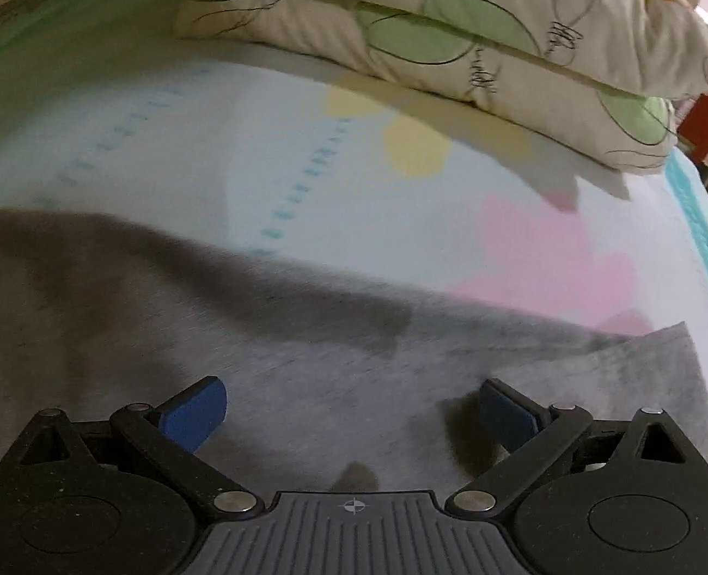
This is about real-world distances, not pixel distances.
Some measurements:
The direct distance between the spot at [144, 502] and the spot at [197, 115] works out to 31.6 centimetres.
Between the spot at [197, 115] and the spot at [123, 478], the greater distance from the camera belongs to the spot at [197, 115].
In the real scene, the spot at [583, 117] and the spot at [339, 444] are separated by 43.3 centimetres, point to point.
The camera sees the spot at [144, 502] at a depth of 5.6 centimetres.
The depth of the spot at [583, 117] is 38.4 centimetres.
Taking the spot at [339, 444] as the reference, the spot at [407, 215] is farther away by 10.9 centimetres.
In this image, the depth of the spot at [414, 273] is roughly 25.2 centimetres.
